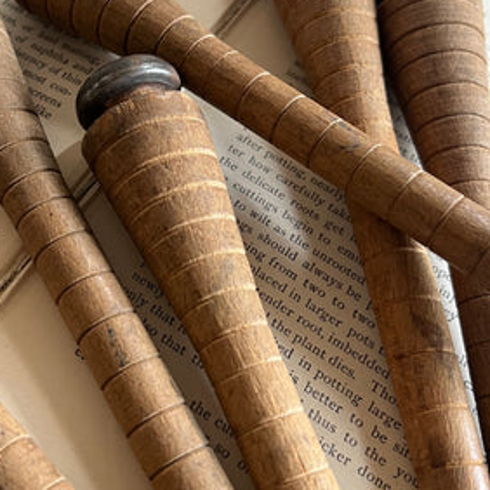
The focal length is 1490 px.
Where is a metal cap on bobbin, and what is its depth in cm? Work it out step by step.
Location: (122, 84)
Edges: (77, 103), (167, 63)
Apparent size = √((167 − 77)² + (103 − 63)²) = 98 px
True size ≈ 2.5 cm
Distance = focal length × true size / apparent size = 1490 × 2.5 / 98 = 38.0 cm
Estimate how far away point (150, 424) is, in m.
0.347
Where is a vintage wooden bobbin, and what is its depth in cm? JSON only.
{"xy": [386, 254], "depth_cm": 37.9}
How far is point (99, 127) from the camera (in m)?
0.373
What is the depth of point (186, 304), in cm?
36.1
